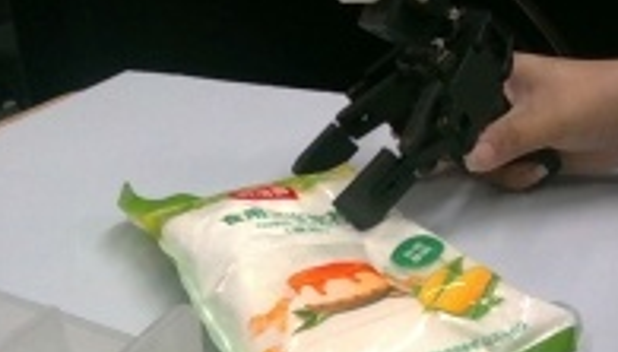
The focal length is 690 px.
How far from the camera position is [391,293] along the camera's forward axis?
0.922 feet

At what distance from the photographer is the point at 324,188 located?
385 mm

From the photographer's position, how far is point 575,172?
0.45 metres

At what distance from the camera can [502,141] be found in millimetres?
399

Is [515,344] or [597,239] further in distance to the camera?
[597,239]

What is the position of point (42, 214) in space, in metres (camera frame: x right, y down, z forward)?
(-0.168, 0.024, 0.418)

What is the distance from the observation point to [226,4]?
1.21m

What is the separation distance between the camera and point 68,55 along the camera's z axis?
1473mm

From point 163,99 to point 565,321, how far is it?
448 mm

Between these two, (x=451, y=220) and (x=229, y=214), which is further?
(x=451, y=220)

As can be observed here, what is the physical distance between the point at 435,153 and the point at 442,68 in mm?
50

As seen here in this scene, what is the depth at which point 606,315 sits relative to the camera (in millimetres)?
314

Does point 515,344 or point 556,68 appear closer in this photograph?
point 515,344

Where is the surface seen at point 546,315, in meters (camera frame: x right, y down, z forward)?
(0.092, 0.055, 0.274)

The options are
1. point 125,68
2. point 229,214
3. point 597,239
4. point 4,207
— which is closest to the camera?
point 229,214

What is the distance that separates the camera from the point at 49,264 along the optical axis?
360mm

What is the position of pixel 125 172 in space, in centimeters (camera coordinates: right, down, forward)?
(-13.0, -0.2, 47.5)

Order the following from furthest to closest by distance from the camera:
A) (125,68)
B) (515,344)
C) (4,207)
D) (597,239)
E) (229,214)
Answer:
(125,68) > (4,207) > (597,239) > (229,214) > (515,344)

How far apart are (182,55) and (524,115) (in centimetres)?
99.1

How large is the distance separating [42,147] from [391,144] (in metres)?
0.27

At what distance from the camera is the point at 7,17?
2351 mm

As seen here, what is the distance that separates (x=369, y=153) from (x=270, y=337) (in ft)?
0.83

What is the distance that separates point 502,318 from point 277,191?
0.15 m
